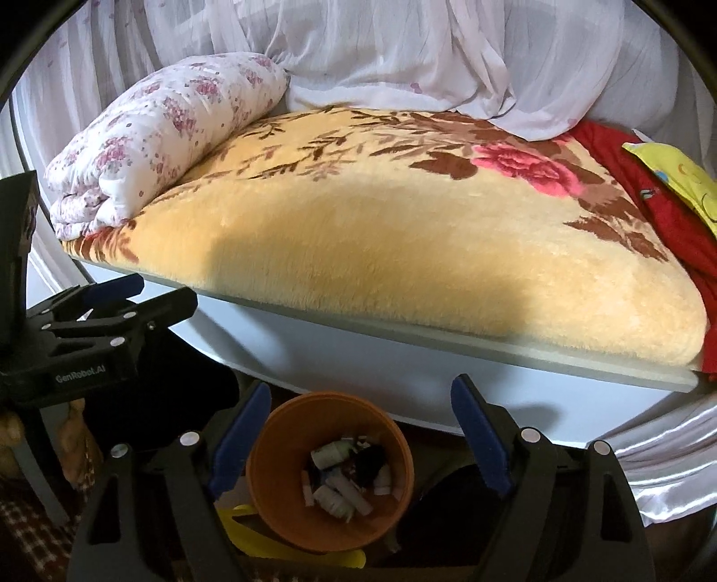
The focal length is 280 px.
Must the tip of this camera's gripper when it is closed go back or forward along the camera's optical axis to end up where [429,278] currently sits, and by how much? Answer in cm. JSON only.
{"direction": "forward", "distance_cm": 6.4}

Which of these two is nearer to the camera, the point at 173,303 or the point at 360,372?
the point at 173,303

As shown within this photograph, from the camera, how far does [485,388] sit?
12.98 inches

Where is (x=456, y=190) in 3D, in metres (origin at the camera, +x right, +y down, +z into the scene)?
(0.119, -0.151, 0.305)

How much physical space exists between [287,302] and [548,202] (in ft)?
1.14

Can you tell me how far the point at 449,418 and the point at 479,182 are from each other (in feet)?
1.29

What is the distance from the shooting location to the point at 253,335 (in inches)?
17.20

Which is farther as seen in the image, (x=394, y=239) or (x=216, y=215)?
(x=216, y=215)

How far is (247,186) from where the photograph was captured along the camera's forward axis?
33.2cm

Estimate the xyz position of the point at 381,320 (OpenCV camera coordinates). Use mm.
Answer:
(17, 8, 224)

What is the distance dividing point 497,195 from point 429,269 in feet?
0.63

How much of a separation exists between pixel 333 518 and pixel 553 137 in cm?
93.6

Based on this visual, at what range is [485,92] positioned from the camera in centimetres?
44.5

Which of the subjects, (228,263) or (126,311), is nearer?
(126,311)

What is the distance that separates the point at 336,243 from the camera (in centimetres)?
21.9

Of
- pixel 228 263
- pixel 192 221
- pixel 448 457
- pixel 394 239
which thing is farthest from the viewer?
pixel 448 457

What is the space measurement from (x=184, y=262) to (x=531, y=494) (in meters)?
0.35

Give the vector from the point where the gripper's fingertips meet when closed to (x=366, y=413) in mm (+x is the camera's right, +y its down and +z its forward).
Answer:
(8, 130, 295)

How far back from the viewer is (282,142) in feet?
1.52

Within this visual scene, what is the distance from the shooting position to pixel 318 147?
0.42m

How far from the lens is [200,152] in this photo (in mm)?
458

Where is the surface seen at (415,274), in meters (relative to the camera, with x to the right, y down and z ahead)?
(0.039, -0.026, 0.197)

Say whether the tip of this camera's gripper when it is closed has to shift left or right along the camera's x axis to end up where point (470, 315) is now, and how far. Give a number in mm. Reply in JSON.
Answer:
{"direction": "right", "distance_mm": 78}

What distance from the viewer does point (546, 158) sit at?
0.38 m

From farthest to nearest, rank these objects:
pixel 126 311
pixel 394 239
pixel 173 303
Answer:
1. pixel 394 239
2. pixel 173 303
3. pixel 126 311

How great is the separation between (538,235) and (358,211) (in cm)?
16.4

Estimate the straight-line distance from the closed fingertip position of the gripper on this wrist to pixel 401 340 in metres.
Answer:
0.12
